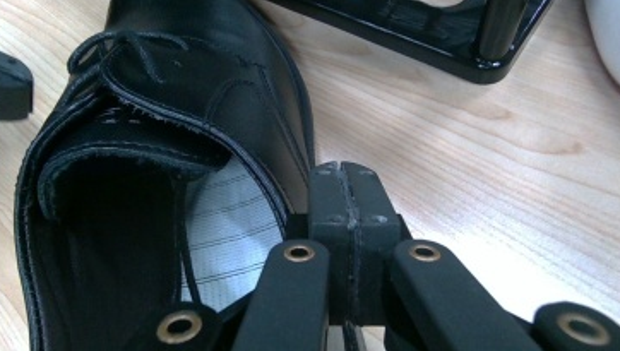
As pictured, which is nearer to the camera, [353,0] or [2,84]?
[2,84]

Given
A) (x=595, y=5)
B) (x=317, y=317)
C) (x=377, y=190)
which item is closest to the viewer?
(x=317, y=317)

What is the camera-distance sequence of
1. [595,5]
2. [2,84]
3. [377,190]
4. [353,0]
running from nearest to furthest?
1. [377,190]
2. [2,84]
3. [595,5]
4. [353,0]

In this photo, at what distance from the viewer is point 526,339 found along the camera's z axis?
51 mm

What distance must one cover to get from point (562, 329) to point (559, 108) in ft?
0.53

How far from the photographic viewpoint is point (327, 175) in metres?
0.11

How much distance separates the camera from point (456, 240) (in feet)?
0.54

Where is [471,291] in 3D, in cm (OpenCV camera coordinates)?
(2.7, 1.9, 6.2)

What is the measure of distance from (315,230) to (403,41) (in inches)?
6.28

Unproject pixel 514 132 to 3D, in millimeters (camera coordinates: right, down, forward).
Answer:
(100, -21, 180)

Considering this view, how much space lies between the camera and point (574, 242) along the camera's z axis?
6.15 inches

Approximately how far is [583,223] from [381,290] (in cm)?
12.6

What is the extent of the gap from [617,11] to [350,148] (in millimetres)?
135

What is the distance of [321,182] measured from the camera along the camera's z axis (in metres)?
0.10

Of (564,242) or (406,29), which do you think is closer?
(564,242)

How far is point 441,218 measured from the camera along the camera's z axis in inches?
6.75

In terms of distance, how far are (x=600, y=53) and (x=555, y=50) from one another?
2.0 centimetres

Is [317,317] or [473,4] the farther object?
[473,4]

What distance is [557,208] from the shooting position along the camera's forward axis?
16.3 cm

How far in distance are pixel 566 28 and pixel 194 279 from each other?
234mm

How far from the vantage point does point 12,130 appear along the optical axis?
0.25 meters

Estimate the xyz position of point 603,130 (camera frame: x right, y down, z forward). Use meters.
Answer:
(0.136, -0.021, 0.172)

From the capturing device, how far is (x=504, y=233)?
6.43 inches
